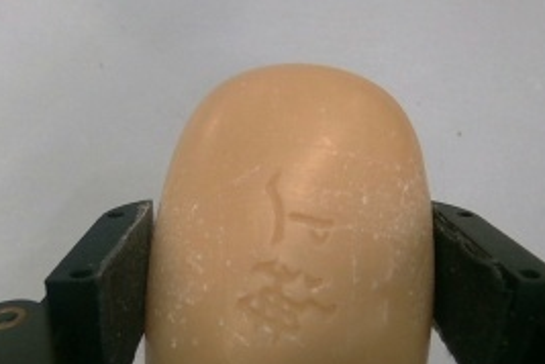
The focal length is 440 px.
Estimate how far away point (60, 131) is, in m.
0.17
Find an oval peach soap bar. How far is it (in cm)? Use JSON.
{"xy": [290, 268], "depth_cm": 7.3}
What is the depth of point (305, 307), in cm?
7.3
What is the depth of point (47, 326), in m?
0.07
